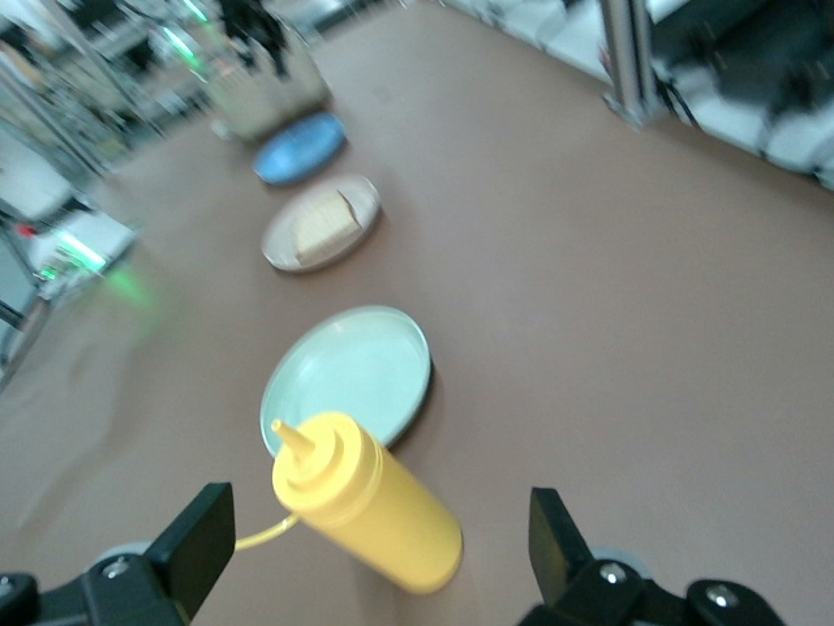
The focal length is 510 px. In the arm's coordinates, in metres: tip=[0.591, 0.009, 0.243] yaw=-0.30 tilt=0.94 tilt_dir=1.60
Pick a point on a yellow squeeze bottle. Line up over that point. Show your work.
Yellow squeeze bottle: pixel (336, 479)
Spot straight below the gripper: below the image
Offset right in the image ≈ -0.071 m
Offset up in the image ≈ 0.053 m
Image right, in the arm's axes = (cos(yaw), sin(yaw)) = (cos(-0.30), sin(-0.30)) = (0.955, -0.296)
Image up, in the arm's axes = (-sin(yaw), cos(yaw)) = (0.296, 0.955)
Move = offset right × image right + offset up × image up = -0.071 × (0.955, -0.296) + 0.053 × (0.296, 0.955) = (-0.052, 0.072) m
Target = tip + move = (0.591, 0.009) + (-0.052, 0.072) = (0.539, 0.081) m
Distance to move = √((-0.052)² + 0.072²) = 0.089 m
Lined up before the move (within 0.02 m)? 0.089 ≥ 0.02, so no
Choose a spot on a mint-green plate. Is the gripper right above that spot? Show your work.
Mint-green plate: pixel (360, 365)
Spot straight below the gripper: below the image
Offset right in the image ≈ -0.161 m
Offset up in the image ≈ 0.273 m
Image right, in the arm's axes = (cos(yaw), sin(yaw)) = (cos(-0.30), sin(-0.30)) = (0.955, -0.296)
Image up, in the arm's axes = (-sin(yaw), cos(yaw)) = (0.296, 0.955)
Move = offset right × image right + offset up × image up = -0.161 × (0.955, -0.296) + 0.273 × (0.296, 0.955) = (-0.073, 0.308) m
Target = tip + move = (0.591, 0.009) + (-0.073, 0.308) = (0.518, 0.317) m
Distance to move = √((-0.073)² + 0.308²) = 0.317 m
Lined up (within 0.02 m)? 0.317 ≥ 0.02, so no
